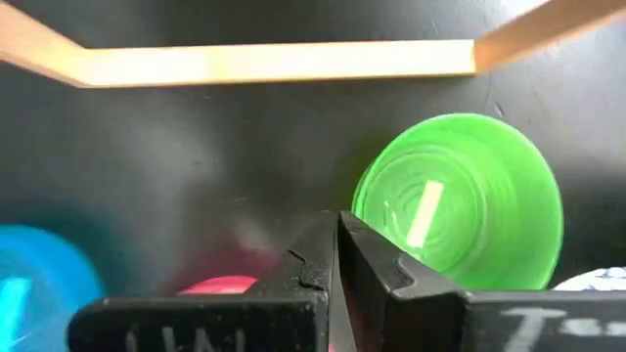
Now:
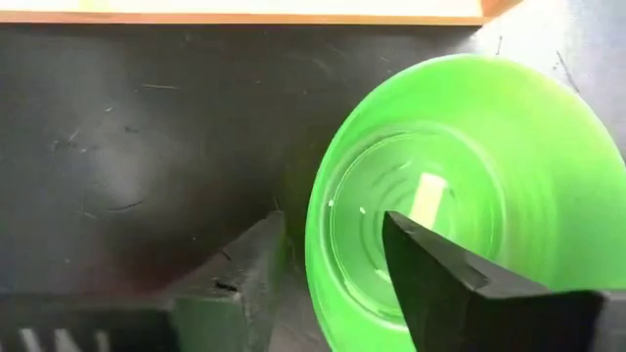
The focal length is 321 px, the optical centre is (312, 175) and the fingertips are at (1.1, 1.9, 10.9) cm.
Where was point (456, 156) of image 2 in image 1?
[453, 172]
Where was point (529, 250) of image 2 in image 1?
[500, 233]
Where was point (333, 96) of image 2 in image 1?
[370, 125]
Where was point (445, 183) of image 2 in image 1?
[444, 187]
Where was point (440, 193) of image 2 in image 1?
[440, 193]
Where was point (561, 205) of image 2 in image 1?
[520, 205]
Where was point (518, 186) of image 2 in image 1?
[495, 189]
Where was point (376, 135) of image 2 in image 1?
[401, 153]
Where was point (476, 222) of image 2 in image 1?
[465, 213]
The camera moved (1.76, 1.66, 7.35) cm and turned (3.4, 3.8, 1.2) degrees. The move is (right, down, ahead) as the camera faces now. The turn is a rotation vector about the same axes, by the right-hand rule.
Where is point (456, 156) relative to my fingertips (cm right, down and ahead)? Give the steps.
In image 1: (453, 172)
Lens distortion: small
Corrected for the turn = (453, 172) rotated by (-3.4, -3.8, -1.2) degrees = (429, 188)
Disparity in y = 188 - 156 = 32 px
Pixels from centre = 188 - 175 = 13 px
Depth = (focal length * move down - pixels from centre * move ahead) / disparity = (321 * 1.66 - 13 * 7.35) / 32 = (532.86 - 95.55) / 32 = 437.31 / 32 = 13.7 cm
Right of the camera = (x - centre x) * depth / focal length = (456 - 312) * 13.7 / 321 = 6.1 cm
Down from the camera = (y - centre y) * depth / focal length = (156 - 175) * 13.7 / 321 = -0.8 cm
Offset = (right, down, depth) - fingertips = (6.1, -0.8, 13.7) - (1.1, 1.9, 10.9) = (5.0, -2.7, 2.8) cm
Would the fingertips close on that exact spot? no
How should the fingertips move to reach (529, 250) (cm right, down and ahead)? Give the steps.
In image 1: (500, 233)
Lens distortion: small
Corrected for the turn = (500, 233) rotated by (-3.4, -3.8, -1.2) degrees = (476, 247)
Disparity in x = 476 - 529 = -53 px
Pixels from centre = 476 - 312 = 164 px
Depth = (focal length * move right - pixels from centre * move ahead) / disparity = (321 * 1.76 - 164 * 7.35) / (-53) = (564.96 - 1205.4) / (-53) = -640.44 / (-53) = 12.1 cm
Right of the camera ~ 8.3 cm
Down from the camera ~ 2.9 cm
Offset = (right, down, depth) - fingertips = (8.3, 2.9, 12.1) - (1.1, 1.9, 10.9) = (7.2, 1.0, 1.2) cm
Would the fingertips close on that exact spot? no
